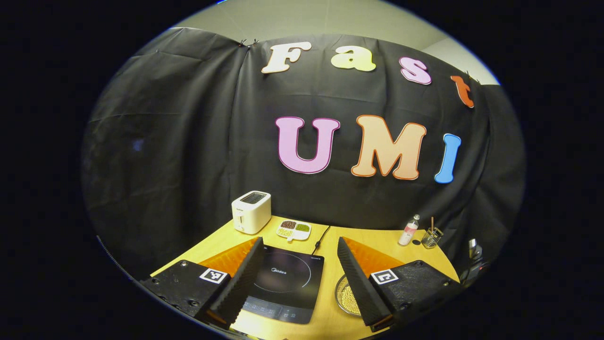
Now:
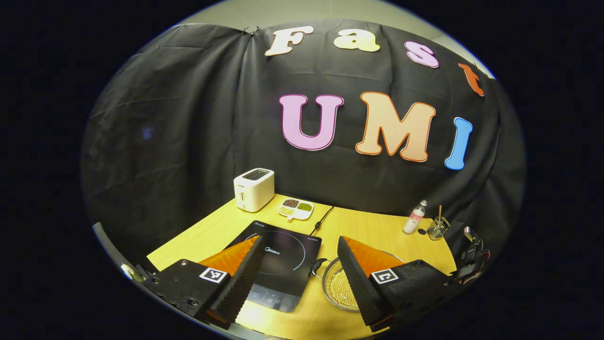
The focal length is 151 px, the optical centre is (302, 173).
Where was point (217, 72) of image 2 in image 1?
[213, 89]
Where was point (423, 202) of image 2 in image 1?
[416, 216]
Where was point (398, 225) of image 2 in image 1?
[394, 239]
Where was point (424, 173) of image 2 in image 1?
[415, 189]
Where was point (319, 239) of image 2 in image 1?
[321, 257]
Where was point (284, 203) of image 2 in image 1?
[282, 224]
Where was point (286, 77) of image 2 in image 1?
[283, 98]
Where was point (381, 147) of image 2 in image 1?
[375, 169]
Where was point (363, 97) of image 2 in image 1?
[359, 121]
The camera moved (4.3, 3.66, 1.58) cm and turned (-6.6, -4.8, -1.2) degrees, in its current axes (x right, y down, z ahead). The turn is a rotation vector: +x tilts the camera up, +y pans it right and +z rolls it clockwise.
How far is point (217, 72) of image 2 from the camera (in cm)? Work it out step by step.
Match in image 1: (213, 89)
Lens distortion: too large to triangulate
Estimated depth ≈ 55.1 cm
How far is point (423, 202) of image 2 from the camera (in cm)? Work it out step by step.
Match in image 1: (416, 216)
Lens distortion: too large to triangulate
Estimated depth ≈ 46.0 cm
